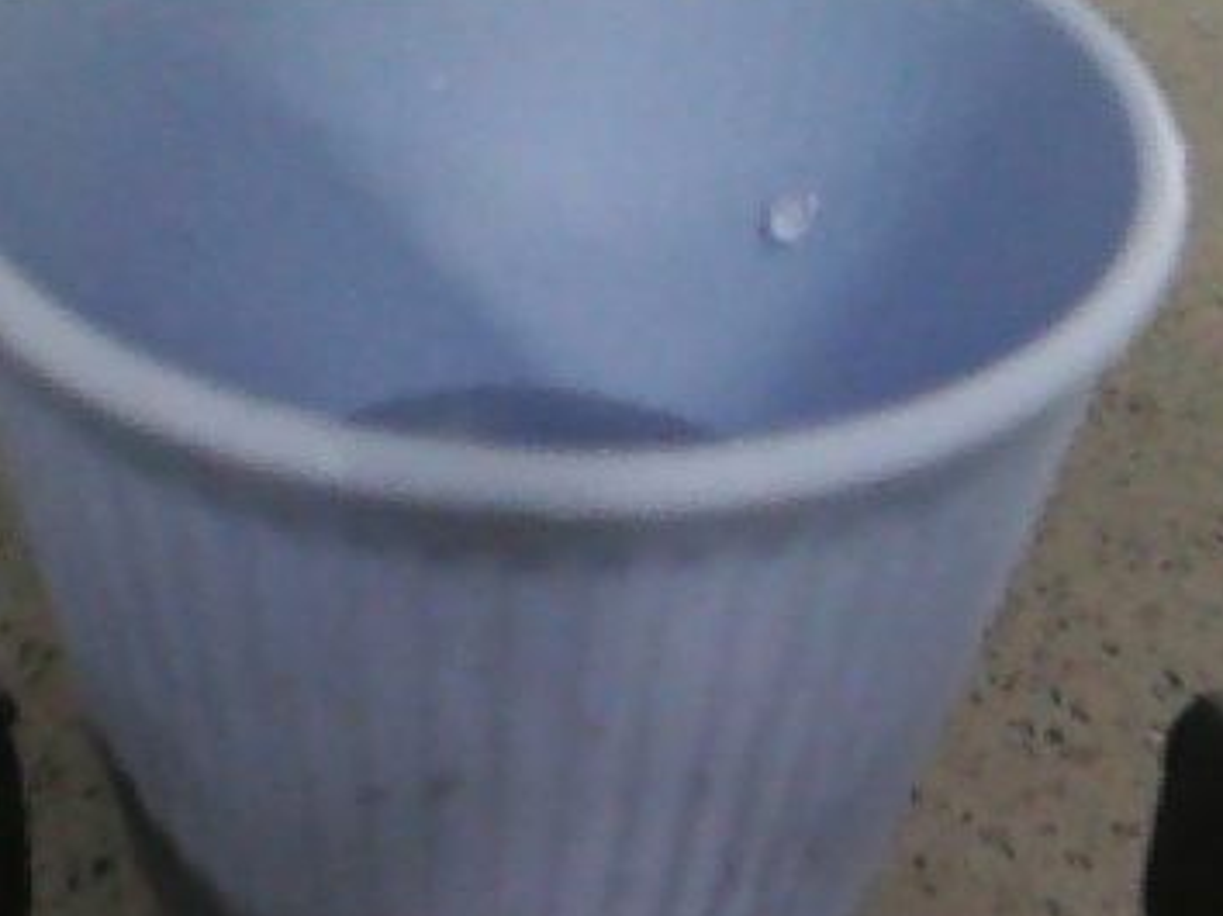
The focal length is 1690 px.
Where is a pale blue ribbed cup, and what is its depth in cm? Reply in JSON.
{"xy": [554, 281], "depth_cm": 16.2}
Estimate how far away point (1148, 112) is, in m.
0.11
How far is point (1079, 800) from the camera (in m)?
0.20
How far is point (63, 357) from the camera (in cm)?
8.7
